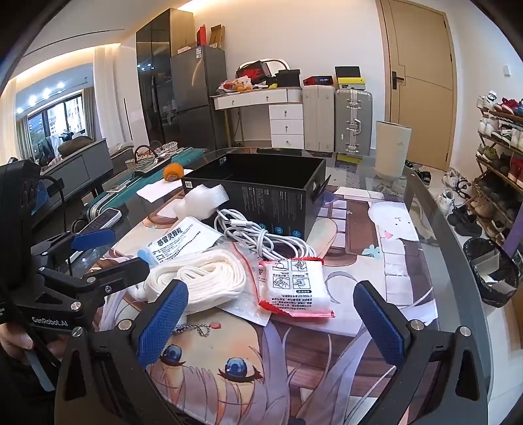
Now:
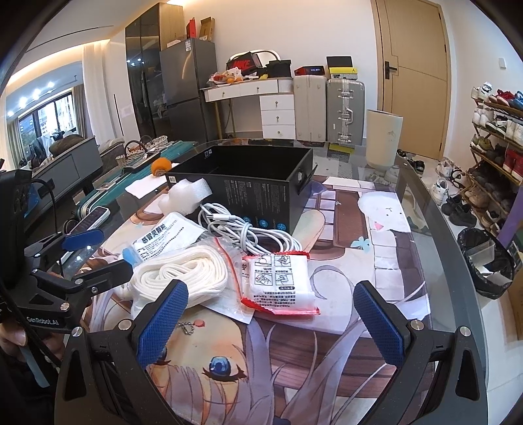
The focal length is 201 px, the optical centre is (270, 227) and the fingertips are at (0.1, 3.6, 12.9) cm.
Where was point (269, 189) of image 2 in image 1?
[287, 196]
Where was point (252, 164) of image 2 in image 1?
[268, 172]
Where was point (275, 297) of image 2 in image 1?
[292, 300]
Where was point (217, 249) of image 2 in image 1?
[235, 253]
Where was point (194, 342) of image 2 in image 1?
[209, 344]
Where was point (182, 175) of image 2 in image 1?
[199, 181]
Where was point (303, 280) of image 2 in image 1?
[319, 284]
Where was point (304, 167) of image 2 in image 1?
[318, 177]
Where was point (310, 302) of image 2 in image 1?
[325, 306]
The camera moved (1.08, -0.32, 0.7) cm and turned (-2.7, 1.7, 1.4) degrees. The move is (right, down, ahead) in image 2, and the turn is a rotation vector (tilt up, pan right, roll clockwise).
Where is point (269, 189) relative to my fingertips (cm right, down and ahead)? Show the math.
Same point in image 1: (287, 196)
Lens distortion: small
Corrected for the turn = (287, 196) rotated by (2.7, -1.7, -1.4) degrees = (280, 186)
Parallax in x = 280 - 269 = 11 px
Pixels from centre = 280 - 270 = 10 px
Depth = (focal length * move right - pixels from centre * move ahead) / parallax = (201 * 1.08 - 10 * 0.7) / 11 = (217.08 - 7) / 11 = 210.08 / 11 = 19.1 cm
Right of the camera = (x - centre x) * depth / focal length = (269 - 270) * 19.1 / 201 = -0.1 cm
Down from the camera = (y - centre y) * depth / focal length = (189 - 227) * 19.1 / 201 = -3.6 cm
From the fingertips = (right, down, depth) - fingertips = (-0.1, -3.6, 19.1) - (0.1, 3.6, 12.9) = (-0.2, -7.2, 6.2) cm
Would closing now pinch that exact spot? no
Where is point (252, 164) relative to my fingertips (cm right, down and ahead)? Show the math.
Same point in image 1: (268, 172)
Lens distortion: small
Corrected for the turn = (268, 172) rotated by (2.7, -1.7, -1.4) degrees = (260, 162)
Parallax in x = 260 - 252 = 8 px, too small to triangulate
Depth: about 31.7 cm
Right of the camera: about -3.0 cm
Down from the camera: about -10.2 cm
From the fingertips = (right, down, depth) - fingertips = (-3.0, -10.2, 31.7) - (0.1, 3.6, 12.9) = (-3.1, -13.8, 18.8) cm
Would closing now pinch that exact spot? no
